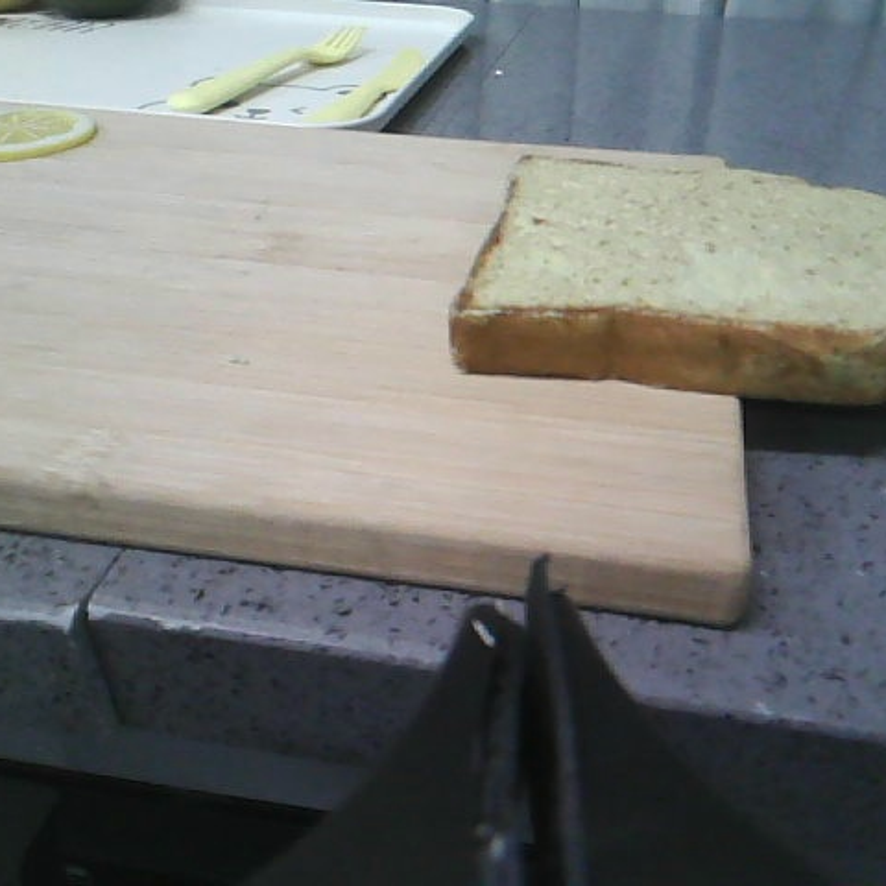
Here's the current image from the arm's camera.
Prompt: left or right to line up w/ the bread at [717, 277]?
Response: Right

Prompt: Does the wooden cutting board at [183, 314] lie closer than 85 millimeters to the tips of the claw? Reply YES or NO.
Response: NO

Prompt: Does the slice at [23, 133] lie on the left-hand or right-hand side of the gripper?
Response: Left

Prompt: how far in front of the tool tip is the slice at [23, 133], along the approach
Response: 27.6 centimeters

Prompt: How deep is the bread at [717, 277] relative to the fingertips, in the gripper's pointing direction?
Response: 14.2 centimeters

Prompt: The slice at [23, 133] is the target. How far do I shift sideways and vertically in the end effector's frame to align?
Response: Left by 19.3 centimeters, then up by 5.0 centimeters

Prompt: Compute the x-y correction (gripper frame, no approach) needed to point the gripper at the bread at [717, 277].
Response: Right by 5.3 centimeters, then up by 2.2 centimeters

